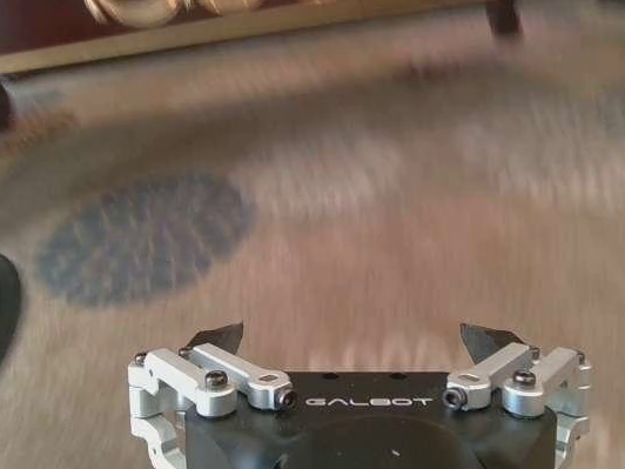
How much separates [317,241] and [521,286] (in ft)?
0.976

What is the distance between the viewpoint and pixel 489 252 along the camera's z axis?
2.090 feet

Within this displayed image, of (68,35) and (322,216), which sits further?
(322,216)

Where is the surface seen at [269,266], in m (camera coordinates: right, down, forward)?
(-0.063, 0.047, 0.684)

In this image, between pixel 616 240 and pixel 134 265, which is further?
pixel 134 265

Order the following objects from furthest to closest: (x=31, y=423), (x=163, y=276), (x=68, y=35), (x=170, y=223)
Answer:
(x=170, y=223)
(x=163, y=276)
(x=68, y=35)
(x=31, y=423)

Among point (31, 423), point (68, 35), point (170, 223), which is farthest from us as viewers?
point (170, 223)

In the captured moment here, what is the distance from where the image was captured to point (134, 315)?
0.640 metres

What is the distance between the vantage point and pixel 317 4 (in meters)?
0.619

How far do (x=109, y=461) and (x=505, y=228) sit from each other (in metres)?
0.581

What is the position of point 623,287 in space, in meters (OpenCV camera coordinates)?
(0.383, 0.065, 0.548)

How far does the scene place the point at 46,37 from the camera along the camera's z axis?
1.989ft

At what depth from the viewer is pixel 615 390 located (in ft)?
1.465

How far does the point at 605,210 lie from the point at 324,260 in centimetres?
42.7

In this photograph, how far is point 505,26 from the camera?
140.1 centimetres

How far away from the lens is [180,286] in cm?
67.5

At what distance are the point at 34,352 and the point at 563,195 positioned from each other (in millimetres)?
795

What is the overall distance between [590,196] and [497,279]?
24.9 centimetres

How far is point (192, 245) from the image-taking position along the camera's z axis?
29.54 inches

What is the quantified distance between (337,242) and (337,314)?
5.75 inches

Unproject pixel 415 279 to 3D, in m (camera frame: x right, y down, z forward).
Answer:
(0.139, 0.060, 0.618)

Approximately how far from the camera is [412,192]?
788 mm

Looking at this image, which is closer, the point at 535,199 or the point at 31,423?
the point at 31,423
